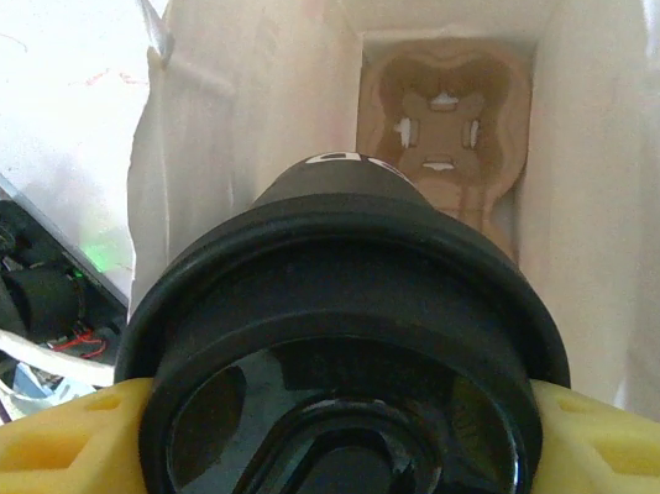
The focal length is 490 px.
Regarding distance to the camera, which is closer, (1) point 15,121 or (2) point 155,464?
(2) point 155,464

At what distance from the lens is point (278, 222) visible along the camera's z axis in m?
0.077

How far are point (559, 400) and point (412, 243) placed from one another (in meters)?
0.038

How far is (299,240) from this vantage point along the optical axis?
0.078 meters

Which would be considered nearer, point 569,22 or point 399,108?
point 569,22

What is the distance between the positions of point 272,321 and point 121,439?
3.1cm

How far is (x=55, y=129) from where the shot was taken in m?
0.412

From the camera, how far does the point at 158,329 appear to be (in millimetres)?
86

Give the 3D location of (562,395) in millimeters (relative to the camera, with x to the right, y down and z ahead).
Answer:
(41, 26, 85)

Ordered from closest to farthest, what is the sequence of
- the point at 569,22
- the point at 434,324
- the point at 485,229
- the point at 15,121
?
the point at 434,324
the point at 569,22
the point at 485,229
the point at 15,121

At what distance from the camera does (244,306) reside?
0.073 metres

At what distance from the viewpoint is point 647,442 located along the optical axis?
7.1 centimetres

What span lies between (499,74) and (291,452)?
0.280 m

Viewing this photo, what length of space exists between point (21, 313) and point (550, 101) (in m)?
0.371

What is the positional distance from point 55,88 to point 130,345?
409 millimetres

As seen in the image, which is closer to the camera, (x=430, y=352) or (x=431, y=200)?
(x=430, y=352)

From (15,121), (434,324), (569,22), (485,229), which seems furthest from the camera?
(15,121)

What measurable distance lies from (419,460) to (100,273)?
0.395 metres

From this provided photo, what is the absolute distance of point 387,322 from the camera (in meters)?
0.068

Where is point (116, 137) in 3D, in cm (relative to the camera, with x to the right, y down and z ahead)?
(-17.7, -9.1, 40.0)

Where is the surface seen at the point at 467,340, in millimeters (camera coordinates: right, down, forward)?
(20, 13, 70)

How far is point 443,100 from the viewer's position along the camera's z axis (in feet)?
1.027

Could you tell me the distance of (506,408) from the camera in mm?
74
